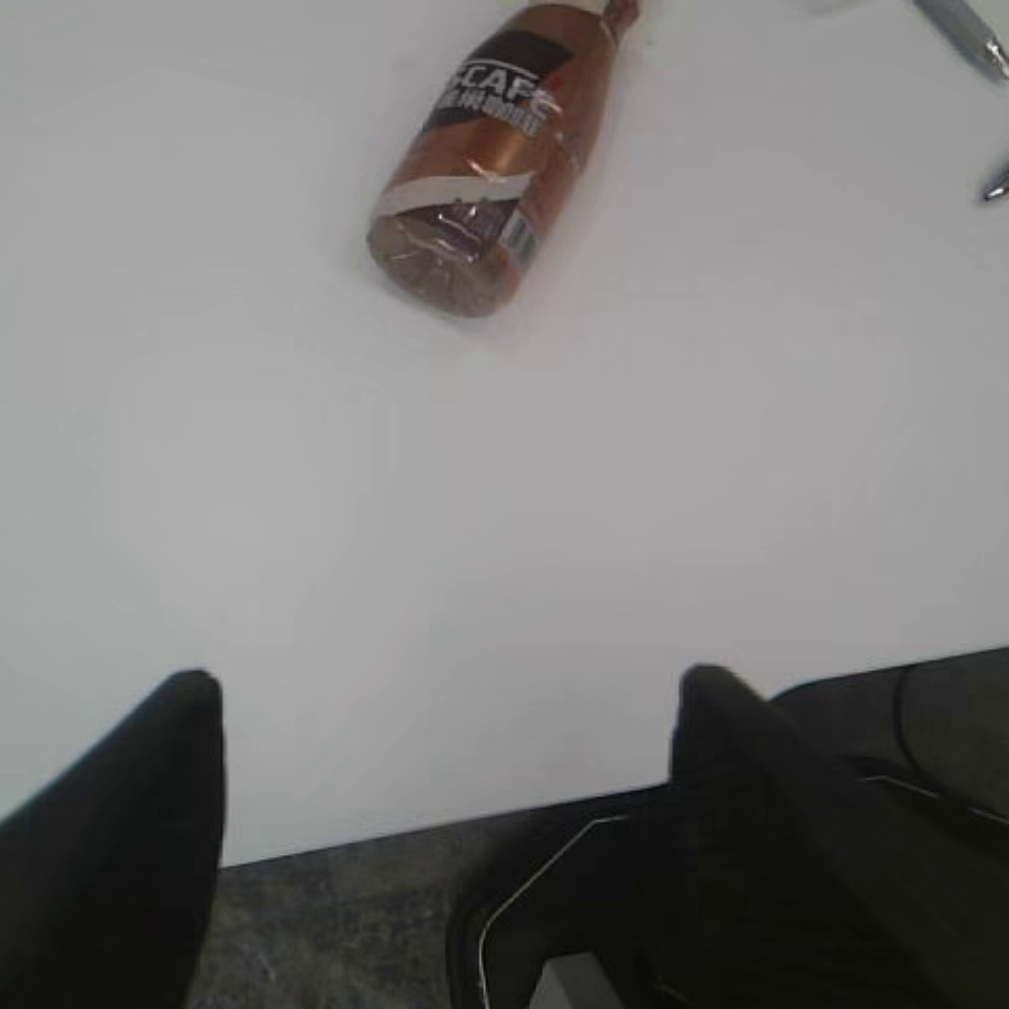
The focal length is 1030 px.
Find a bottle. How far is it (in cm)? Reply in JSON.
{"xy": [474, 200], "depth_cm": 34.0}
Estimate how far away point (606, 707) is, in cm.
36.1
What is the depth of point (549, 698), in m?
0.361
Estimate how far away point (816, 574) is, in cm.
37.4
